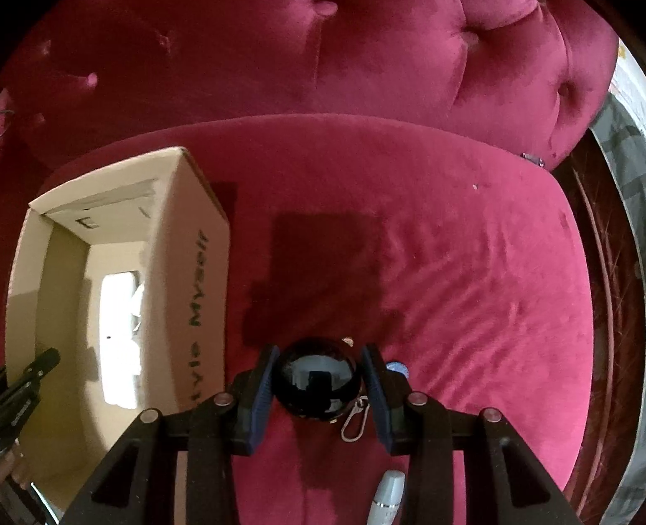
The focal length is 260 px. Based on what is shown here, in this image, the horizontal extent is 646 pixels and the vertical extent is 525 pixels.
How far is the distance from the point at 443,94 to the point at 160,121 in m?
0.399

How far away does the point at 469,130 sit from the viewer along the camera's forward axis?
0.292 m

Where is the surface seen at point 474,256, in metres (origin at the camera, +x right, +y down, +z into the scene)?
(0.152, -0.008, 0.227)

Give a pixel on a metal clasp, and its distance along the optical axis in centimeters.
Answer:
(354, 420), 18.7 centimeters

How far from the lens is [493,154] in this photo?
0.281 meters

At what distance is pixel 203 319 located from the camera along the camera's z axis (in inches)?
6.30

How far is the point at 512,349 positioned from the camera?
7.97 inches

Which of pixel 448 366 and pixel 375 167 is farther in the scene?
pixel 375 167

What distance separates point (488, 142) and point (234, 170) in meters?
0.357

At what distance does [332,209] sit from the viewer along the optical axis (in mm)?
240

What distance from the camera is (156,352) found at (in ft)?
0.328

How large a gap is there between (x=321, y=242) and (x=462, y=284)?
13.9 cm

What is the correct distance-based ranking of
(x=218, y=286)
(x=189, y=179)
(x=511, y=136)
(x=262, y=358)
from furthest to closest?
1. (x=511, y=136)
2. (x=218, y=286)
3. (x=189, y=179)
4. (x=262, y=358)

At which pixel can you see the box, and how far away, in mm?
(191,286), 145 mm

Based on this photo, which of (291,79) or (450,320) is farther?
(291,79)

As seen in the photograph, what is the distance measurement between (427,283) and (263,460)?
0.217m

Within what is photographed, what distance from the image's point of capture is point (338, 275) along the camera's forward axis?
220 millimetres

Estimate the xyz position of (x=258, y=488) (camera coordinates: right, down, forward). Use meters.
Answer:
(-0.059, 0.204, 0.162)

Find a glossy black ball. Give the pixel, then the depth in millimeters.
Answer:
(317, 380), 94 millimeters

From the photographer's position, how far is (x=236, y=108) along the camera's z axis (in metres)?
0.290
